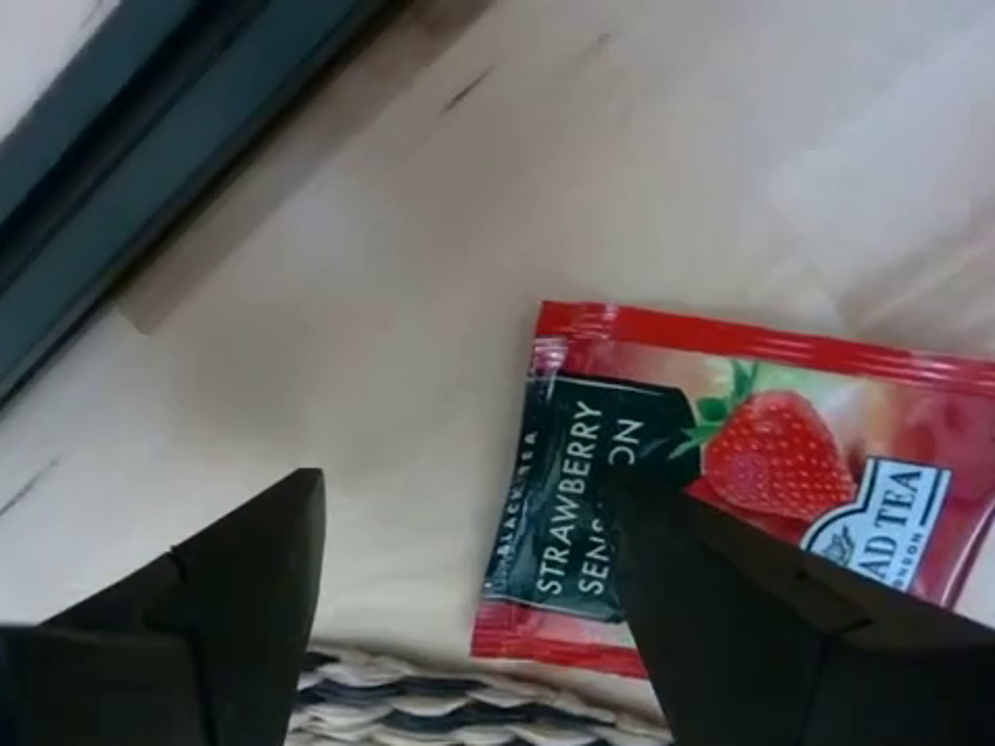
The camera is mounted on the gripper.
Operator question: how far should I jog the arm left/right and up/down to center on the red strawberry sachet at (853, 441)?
Needs 0.058 m right and 0.012 m up to point at the red strawberry sachet at (853, 441).
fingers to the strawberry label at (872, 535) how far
approx 0.063 m
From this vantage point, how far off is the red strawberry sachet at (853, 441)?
0.101 m, roughly.
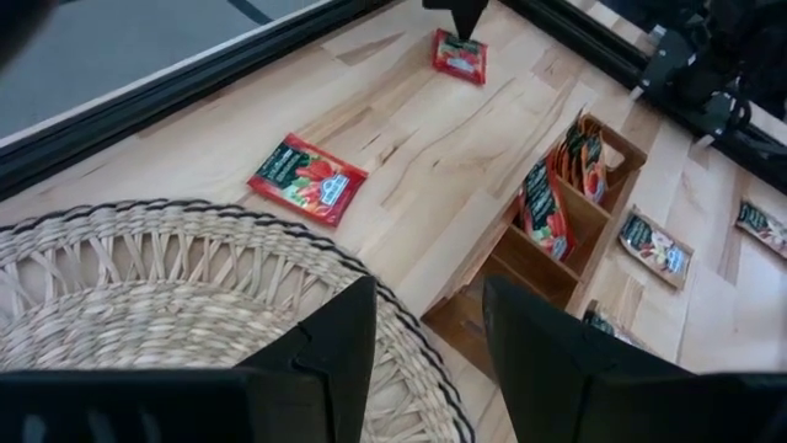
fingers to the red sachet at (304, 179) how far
approx 0.228 m
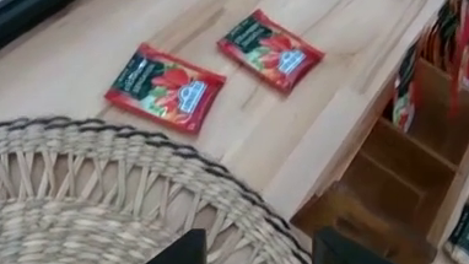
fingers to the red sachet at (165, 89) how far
approx 0.221 m
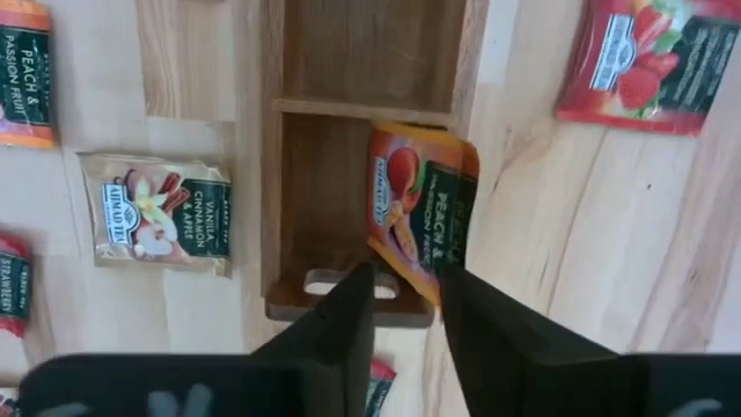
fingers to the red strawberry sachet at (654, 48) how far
approx 0.172 m
